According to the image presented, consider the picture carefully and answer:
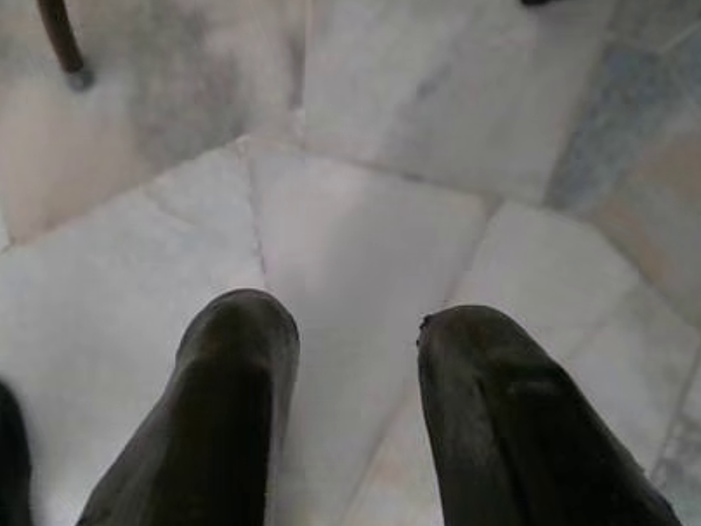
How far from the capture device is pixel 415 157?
668 millimetres

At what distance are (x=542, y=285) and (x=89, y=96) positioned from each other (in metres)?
0.46

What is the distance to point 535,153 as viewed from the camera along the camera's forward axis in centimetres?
68.0

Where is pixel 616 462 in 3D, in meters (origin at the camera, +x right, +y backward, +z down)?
(0.024, -0.064, 0.018)

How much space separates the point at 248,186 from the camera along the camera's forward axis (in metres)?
0.65

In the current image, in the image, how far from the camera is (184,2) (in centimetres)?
64.9

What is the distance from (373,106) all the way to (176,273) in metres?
0.24

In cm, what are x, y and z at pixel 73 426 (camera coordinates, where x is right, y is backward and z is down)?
(-25.8, -62.9, 15.2)

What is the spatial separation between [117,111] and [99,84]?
30 millimetres

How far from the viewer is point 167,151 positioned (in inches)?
25.35

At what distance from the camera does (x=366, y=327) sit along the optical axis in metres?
0.66

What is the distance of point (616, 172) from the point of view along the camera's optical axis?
68.7cm

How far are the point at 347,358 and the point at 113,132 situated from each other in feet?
0.99

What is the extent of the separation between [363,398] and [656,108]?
394 mm

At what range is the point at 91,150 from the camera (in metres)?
0.64

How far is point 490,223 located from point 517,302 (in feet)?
0.26

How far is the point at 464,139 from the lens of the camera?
26.50 inches

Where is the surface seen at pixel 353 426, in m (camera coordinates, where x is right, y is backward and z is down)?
(0.001, -0.652, 0.154)
